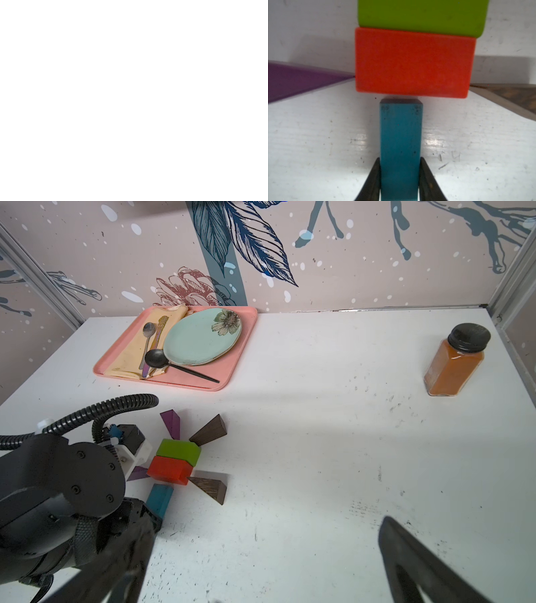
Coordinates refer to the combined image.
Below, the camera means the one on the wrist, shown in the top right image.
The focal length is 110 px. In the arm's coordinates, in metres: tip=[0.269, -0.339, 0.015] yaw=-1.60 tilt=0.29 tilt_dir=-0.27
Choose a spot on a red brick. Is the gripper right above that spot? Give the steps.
Red brick: at (413, 62)
Going straight down, the gripper lands at: (399, 162)
Gap right in the picture ~ 0.006 m
Gap up in the picture ~ 0.073 m
Picture right, in the arm's axes = (cos(yaw), sin(yaw)) = (cos(-1.60), sin(-1.60)) = (-0.029, -1.000)
Picture up, in the arm's axes = (-sin(yaw), cos(yaw)) = (1.000, -0.029)
Move = gap right * picture right + gap up * picture up = 0.006 * (-0.029, -1.000) + 0.073 * (1.000, -0.029) = (0.073, -0.008) m
Goal = tip + move = (0.269, -0.339) + (0.073, -0.008) = (0.342, -0.347) m
Length of the move = sqrt(0.073**2 + (-0.008)**2) = 0.073 m
Lined up (within 0.02 m)? 0.073 >= 0.02, so no
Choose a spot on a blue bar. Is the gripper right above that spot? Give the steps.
Blue bar: at (400, 132)
Going straight down, the gripper lands at: (399, 162)
Gap right in the picture ~ 0.000 m
Gap up in the picture ~ 0.032 m
Picture right, in the arm's axes = (cos(yaw), sin(yaw)) = (cos(-1.60), sin(-1.60)) = (-0.029, -1.000)
Picture up, in the arm's axes = (-sin(yaw), cos(yaw)) = (1.000, -0.029)
Move = gap right * picture right + gap up * picture up = 0.000 * (-0.029, -1.000) + 0.032 * (1.000, -0.029) = (0.032, -0.001) m
Goal = tip + move = (0.269, -0.339) + (0.032, -0.001) = (0.301, -0.340) m
Length of the move = sqrt(0.032**2 + (-0.001)**2) = 0.032 m
Lined up (within 0.02 m)? 0.032 >= 0.02, so no
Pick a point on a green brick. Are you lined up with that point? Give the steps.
Green brick: at (422, 15)
Going straight down, the gripper lands at: (399, 162)
Gap right in the picture ~ 0.009 m
Gap up in the picture ~ 0.092 m
Picture right, in the arm's axes = (cos(yaw), sin(yaw)) = (cos(-1.60), sin(-1.60)) = (-0.029, -1.000)
Picture up, in the arm's axes = (-sin(yaw), cos(yaw)) = (1.000, -0.029)
Move = gap right * picture right + gap up * picture up = 0.009 * (-0.029, -1.000) + 0.092 * (1.000, -0.029) = (0.092, -0.012) m
Goal = tip + move = (0.269, -0.339) + (0.092, -0.012) = (0.361, -0.351) m
Length of the move = sqrt(0.092**2 + (-0.012)**2) = 0.093 m
Lined up (within 0.02 m)? 0.093 >= 0.02, so no
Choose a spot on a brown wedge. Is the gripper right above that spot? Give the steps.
Brown wedge: at (526, 101)
Going straight down, the gripper lands at: (399, 162)
Gap right in the picture ~ 0.068 m
Gap up in the picture ~ 0.054 m
Picture right, in the arm's axes = (cos(yaw), sin(yaw)) = (cos(-1.60), sin(-1.60)) = (-0.029, -1.000)
Picture up, in the arm's axes = (-sin(yaw), cos(yaw)) = (1.000, -0.029)
Move = gap right * picture right + gap up * picture up = 0.068 * (-0.029, -1.000) + 0.054 * (1.000, -0.029) = (0.052, -0.070) m
Goal = tip + move = (0.269, -0.339) + (0.052, -0.070) = (0.321, -0.409) m
Length of the move = sqrt(0.052**2 + (-0.070)**2) = 0.087 m
Lined up (within 0.02 m)? 0.087 >= 0.02, so no
